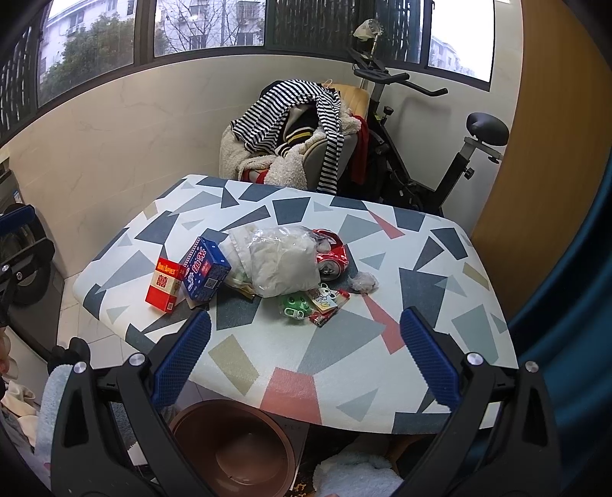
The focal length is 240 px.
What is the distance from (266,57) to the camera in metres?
0.954

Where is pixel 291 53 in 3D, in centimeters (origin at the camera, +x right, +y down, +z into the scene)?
(-8.8, -113.3, 105.1)

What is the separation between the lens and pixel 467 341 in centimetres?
31.9

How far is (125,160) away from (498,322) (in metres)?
1.527

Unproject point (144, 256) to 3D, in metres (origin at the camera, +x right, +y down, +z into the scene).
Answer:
(-0.371, 0.025, 0.448)

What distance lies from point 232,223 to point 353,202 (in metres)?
0.341

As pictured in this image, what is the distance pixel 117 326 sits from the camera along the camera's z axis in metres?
0.311

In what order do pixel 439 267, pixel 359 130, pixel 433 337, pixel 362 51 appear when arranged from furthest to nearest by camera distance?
pixel 362 51 → pixel 359 130 → pixel 439 267 → pixel 433 337

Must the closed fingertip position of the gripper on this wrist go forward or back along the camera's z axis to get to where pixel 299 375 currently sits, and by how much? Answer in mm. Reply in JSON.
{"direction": "forward", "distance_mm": 161}

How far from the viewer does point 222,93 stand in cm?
96.8

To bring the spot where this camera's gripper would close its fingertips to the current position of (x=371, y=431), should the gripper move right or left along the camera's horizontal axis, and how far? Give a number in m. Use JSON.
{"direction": "right", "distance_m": 0.084}

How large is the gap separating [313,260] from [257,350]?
0.162m

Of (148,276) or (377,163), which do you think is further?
(377,163)

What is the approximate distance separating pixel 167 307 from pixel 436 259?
1.832 ft

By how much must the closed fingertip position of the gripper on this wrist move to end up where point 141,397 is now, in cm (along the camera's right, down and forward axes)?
(-5.2, 1.0, -8.2)

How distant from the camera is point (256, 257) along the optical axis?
33.7 centimetres

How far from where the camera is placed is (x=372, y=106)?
1.043 meters

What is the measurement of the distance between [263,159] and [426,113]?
95.2 cm

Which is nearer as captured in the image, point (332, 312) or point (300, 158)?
point (332, 312)

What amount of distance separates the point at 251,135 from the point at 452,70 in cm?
122.1

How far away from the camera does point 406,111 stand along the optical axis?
1162 millimetres

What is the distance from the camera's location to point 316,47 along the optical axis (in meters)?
1.165

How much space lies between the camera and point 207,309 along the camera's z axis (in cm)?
36.5

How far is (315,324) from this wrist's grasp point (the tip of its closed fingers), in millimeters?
244

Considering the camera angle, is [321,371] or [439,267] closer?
[321,371]

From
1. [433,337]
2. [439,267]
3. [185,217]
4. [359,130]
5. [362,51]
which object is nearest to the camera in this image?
[433,337]

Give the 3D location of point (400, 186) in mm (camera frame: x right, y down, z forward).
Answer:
(393, -245, 911)
